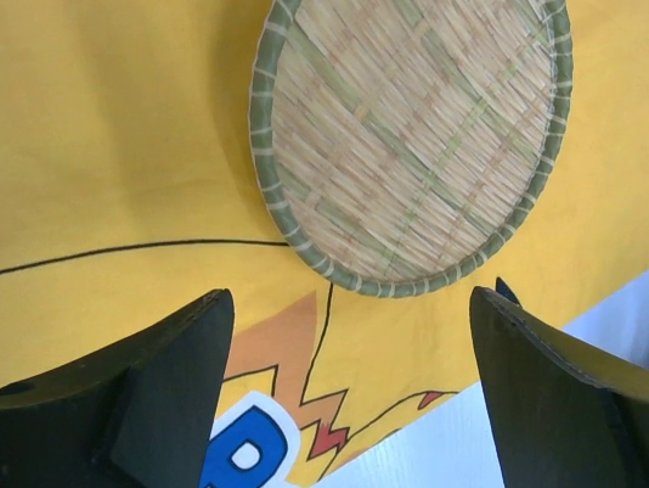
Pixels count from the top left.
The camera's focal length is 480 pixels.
### Could you check which is nearer to the camera, the plate seen at [419, 118] or the point at [512, 269]? Tell me briefly.
The plate seen at [419, 118], I think.

### Please give distance of the plate seen at [419, 118] from the point at [353, 231]. Tell me briefly.
Estimated: 2.5 inches.

### How far off is the point at [196, 106] from whoever took this picture? Answer in a sentence.
I'd say 7.0 inches.

### I'm trying to figure out if the point at [169, 280] or the point at [57, 191] is closer to the camera. Which? Tell me briefly.
The point at [57, 191].

